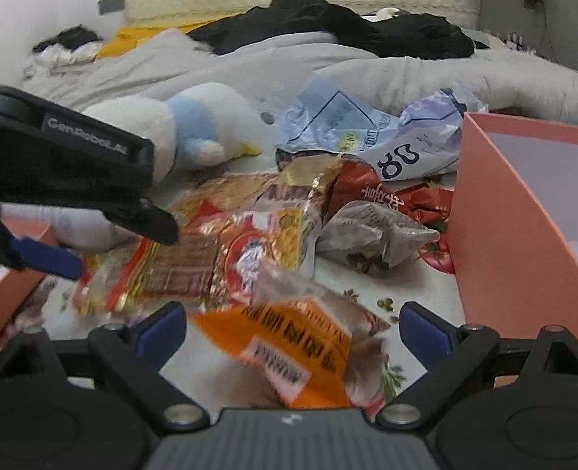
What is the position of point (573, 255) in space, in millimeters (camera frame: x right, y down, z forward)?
(106, 9, 109)

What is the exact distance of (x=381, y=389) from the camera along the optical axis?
0.21 metres

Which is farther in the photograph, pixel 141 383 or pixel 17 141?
pixel 17 141

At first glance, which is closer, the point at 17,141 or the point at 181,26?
the point at 17,141

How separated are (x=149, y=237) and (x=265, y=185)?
183 mm

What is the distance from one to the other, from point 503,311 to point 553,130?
0.19 meters

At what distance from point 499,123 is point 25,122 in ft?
1.02

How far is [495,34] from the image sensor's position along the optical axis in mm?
1581

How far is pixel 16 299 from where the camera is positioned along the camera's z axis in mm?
258

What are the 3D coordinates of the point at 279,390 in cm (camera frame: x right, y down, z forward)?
(-0.5, 7.8, 17.5)

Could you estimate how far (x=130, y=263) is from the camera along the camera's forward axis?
292 mm

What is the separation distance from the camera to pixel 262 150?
0.45 metres

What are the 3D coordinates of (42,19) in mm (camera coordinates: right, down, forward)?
(-1350, -1149, 1443)

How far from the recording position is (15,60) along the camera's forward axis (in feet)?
4.33

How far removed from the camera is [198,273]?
26.6 centimetres

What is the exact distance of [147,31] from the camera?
1.49 meters

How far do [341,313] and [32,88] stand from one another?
1.07m

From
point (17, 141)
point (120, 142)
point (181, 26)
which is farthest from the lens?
point (181, 26)

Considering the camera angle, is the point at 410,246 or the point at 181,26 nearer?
the point at 410,246

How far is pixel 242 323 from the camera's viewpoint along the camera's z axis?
7.67 inches

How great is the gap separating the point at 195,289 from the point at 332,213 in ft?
0.42

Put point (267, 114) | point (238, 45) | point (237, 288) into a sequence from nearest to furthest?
point (237, 288) < point (267, 114) < point (238, 45)

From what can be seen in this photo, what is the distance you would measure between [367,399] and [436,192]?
8.24 inches
